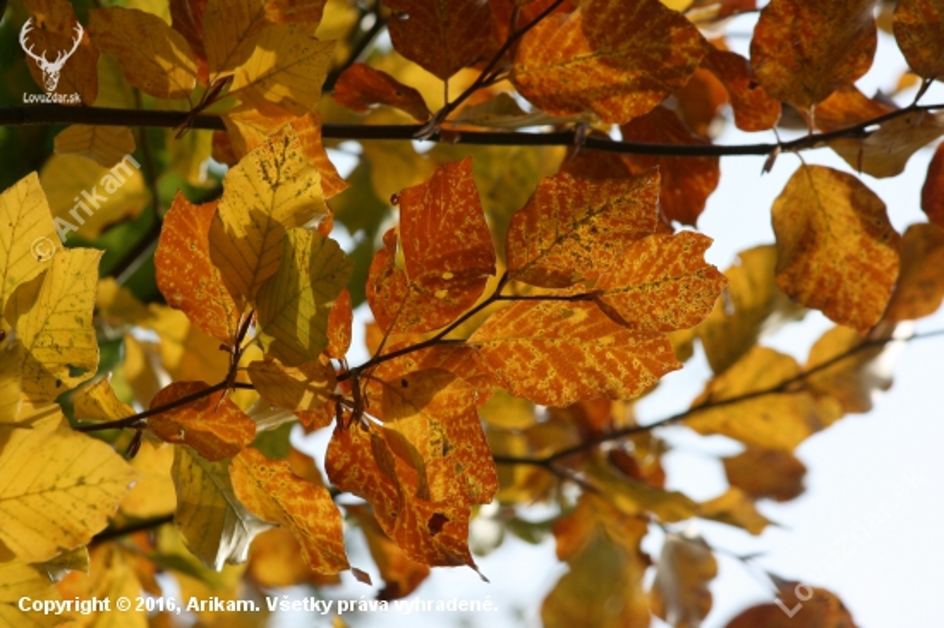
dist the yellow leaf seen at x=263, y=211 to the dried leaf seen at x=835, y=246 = 231 mm
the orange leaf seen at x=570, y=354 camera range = 439 mm
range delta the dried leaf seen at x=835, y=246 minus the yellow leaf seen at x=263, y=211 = 111 mm
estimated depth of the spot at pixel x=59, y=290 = 403 mm
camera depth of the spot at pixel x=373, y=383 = 436 mm
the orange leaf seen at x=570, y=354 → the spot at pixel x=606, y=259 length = 35 mm
